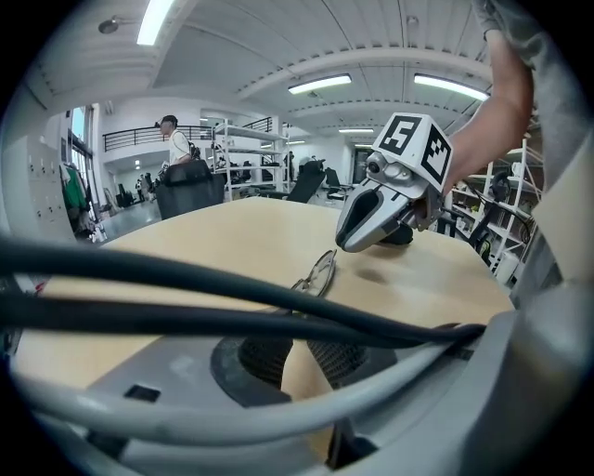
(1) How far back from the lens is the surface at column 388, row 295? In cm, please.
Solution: About 16.4cm from the camera.
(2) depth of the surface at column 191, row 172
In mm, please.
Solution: Roughly 823mm from the viewpoint.
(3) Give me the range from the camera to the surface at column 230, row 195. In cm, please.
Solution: That's 267.3cm.
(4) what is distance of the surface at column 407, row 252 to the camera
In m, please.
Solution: Maybe 0.259m.
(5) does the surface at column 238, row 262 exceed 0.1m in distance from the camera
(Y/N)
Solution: Y.
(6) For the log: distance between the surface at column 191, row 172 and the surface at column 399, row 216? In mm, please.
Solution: ~1214mm
